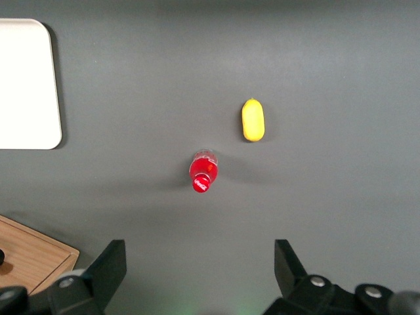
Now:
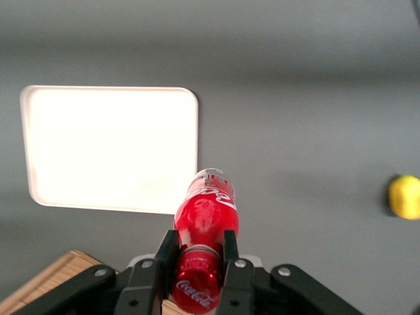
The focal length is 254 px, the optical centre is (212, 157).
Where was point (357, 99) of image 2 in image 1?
[202, 32]
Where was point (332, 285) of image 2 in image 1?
[197, 212]
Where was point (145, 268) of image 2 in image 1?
on the gripper
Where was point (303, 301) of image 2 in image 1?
on the gripper
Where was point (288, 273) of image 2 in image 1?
on the gripper
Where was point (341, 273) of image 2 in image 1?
[204, 200]
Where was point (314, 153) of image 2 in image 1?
[166, 85]
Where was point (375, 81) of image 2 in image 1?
[216, 14]
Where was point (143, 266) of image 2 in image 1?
on the gripper
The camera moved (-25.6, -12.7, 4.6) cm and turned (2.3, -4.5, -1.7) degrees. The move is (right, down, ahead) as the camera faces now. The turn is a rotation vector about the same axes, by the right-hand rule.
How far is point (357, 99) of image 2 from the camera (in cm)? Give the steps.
Match in image 1: (202, 32)
Lens distortion: small
Corrected for the turn = (202, 32) rotated by (-2.3, 4.5, 1.7) degrees = (225, 44)
Shift in x = 225 − 357 = -132 px
Pixels from centre = 225 − 212 = 13 px
Depth = (focal length × move right − pixels from centre × move ahead) ÷ shift = (254 × (-25.6) − 13 × 4.6) ÷ (-132) = (-6502.4 − 59.8) ÷ (-132) = -6562.2 ÷ (-132) = 49.7 cm
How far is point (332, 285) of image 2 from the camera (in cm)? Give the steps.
Match in image 1: (197, 212)
Lens distortion: small
Corrected for the turn = (197, 212) rotated by (-2.3, 4.5, 1.7) degrees = (215, 222)
Shift in x = 215 − 332 = -117 px
Pixels from centre = 215 − 212 = 3 px
Depth = (focal length × move right − pixels from centre × move ahead) ÷ shift = (254 × (-25.6) − 3 × 4.6) ÷ (-117) = (-6502.4 − 13.8) ÷ (-117) = -6516.2 ÷ (-117) = 55.7 cm
